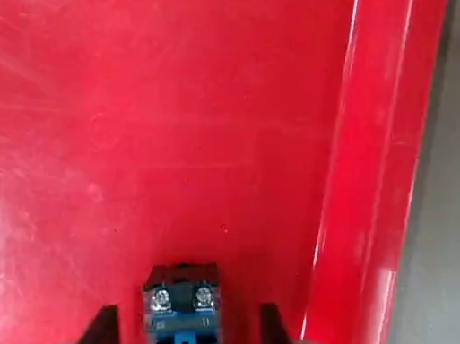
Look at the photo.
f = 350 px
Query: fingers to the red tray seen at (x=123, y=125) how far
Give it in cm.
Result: about 9.3 centimetres
